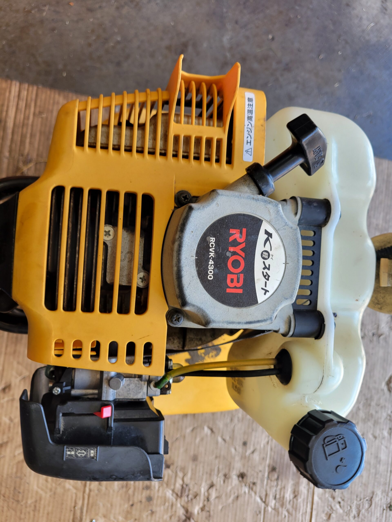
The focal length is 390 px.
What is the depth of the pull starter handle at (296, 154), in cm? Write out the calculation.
Opposite edges: (258, 188), (321, 130)
Physical size: about 6.1 cm
Size in pixels = sqrt((321 - 258)^2 + (188 - 130)^2) = 86 px
Depth = focal length * physical size / size in pixels = 390 * 6.1 / 86 = 27.7 cm
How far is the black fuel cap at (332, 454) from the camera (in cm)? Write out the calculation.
Opposite edges: (327, 410), (327, 489)
Physical size: about 6.1 cm
Size in pixels = 489 - 410 = 79 px
Depth = focal length * physical size / size in pixels = 390 * 6.1 / 79 = 30.1 cm
